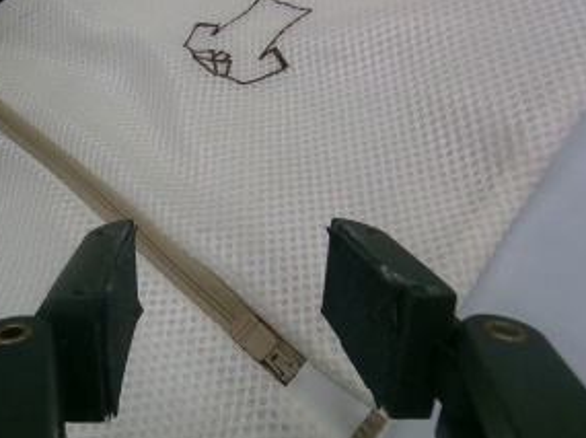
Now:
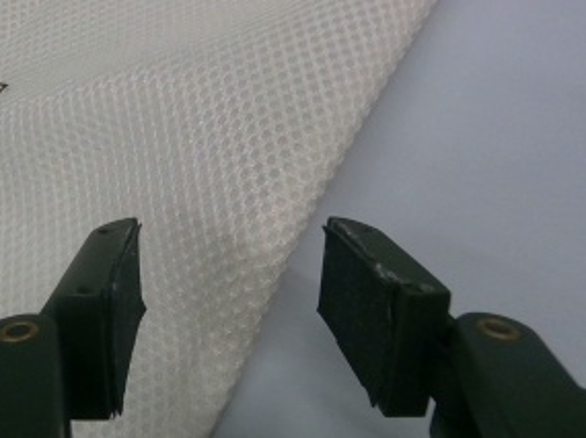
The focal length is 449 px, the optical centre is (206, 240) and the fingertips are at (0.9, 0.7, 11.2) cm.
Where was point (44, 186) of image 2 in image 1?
[344, 77]
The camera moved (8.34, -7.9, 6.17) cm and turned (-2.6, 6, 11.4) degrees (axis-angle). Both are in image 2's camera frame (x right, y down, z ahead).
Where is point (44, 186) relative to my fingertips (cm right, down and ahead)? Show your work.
Same point in image 1: (344, 77)
Lens distortion: small
With the camera's turn undone = (344, 77) rotated by (2.6, -6, -11.4) degrees = (260, 38)
Disparity in x = 260 − 44 = 216 px
Pixels from centre = 260 − 206 = 54 px
Depth = (focal length × move right − pixels from centre × move ahead) / disparity = (449 × 8.34 − 54 × 6.17) / 216 = (3744.66 − 333.18) / 216 = 3411.48 / 216 = 15.8 cm
Right of the camera = (x − centre x) × depth / focal length = (44 − 206) × 15.8 / 449 = -5.7 cm
Down from the camera = (y − centre y) × depth / focal length = (186 − 240) × 15.8 / 449 = -1.9 cm
From the fingertips = (right, down, depth) − fingertips = (-5.7, -1.9, 15.8) − (0.9, 0.7, 11.2) = (-6.6, -2.6, 4.6) cm
Would the fingertips close on that exact spot? no
